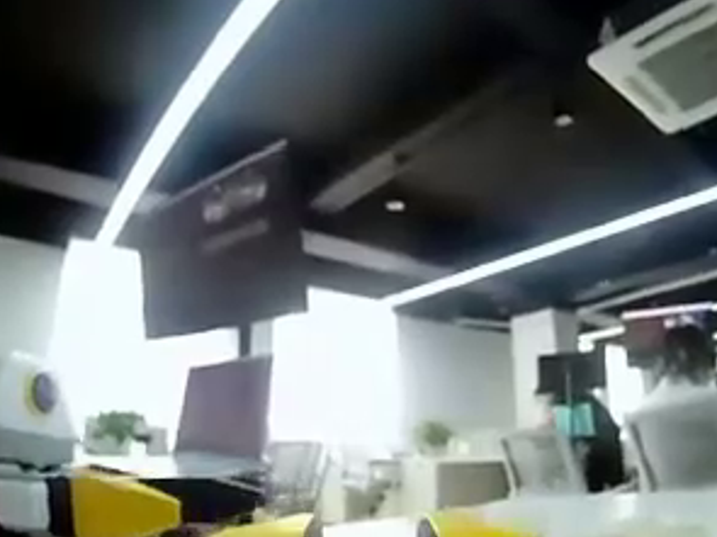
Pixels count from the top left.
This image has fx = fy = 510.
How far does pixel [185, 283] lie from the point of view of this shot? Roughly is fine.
1.3 m.
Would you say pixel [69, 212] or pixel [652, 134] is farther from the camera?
Pixel [69, 212].
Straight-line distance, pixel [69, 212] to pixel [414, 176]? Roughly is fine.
3.2 m.
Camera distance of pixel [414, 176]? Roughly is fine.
3.9 m.
